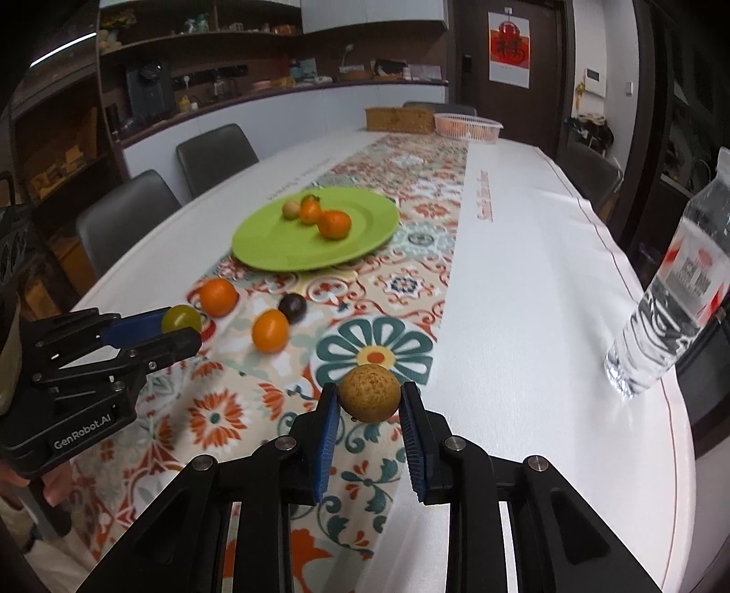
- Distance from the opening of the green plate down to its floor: 1.7 cm
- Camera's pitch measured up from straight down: 48 degrees
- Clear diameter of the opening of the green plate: 19.3 cm
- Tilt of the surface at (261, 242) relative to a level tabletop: 19 degrees
